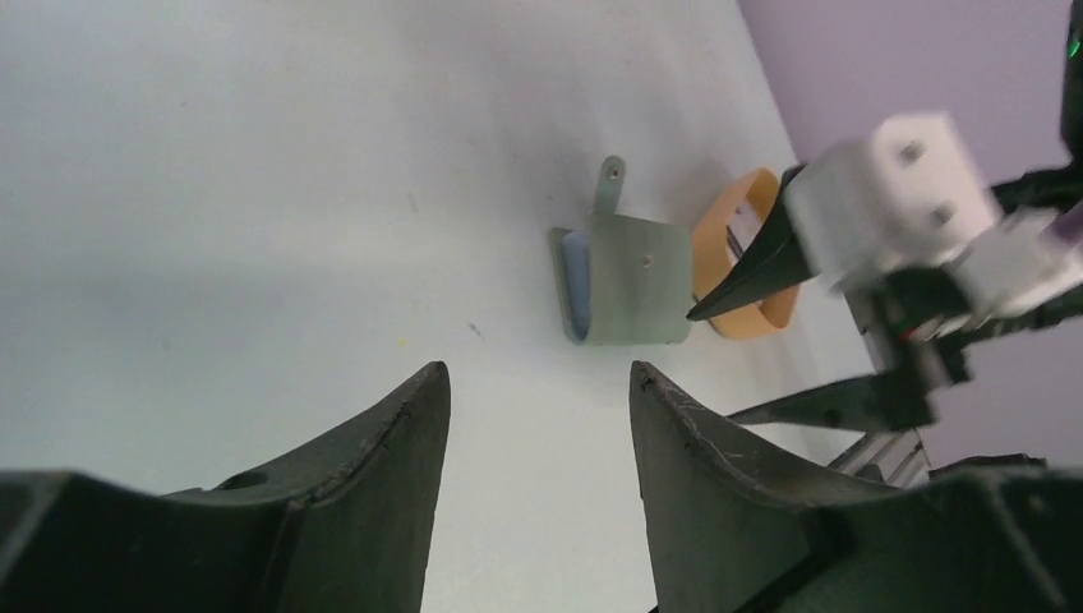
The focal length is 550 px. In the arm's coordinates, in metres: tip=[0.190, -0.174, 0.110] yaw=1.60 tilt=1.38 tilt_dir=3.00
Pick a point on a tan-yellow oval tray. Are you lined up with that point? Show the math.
Tan-yellow oval tray: at (710, 247)
Going straight down, the gripper lands at: (363, 436)
Offset right in the picture: about 0.235 m
Offset up in the picture: about 0.168 m
Picture right, in the arm's axes = (cos(yaw), sin(yaw)) = (cos(1.60), sin(1.60)) = (-0.029, 1.000)
Picture up, in the arm's axes = (-sin(yaw), cos(yaw)) = (-1.000, -0.029)
Move = offset right * picture right + offset up * picture up = 0.235 * (-0.029, 1.000) + 0.168 * (-1.000, -0.029) = (-0.175, 0.230) m
Target = tip + move = (0.190, -0.174) + (-0.175, 0.230) = (0.015, 0.056) m
Length of the move = sqrt((-0.175)^2 + 0.230^2) = 0.289 m
Lined up (within 0.02 m)? 0.289 >= 0.02, so no
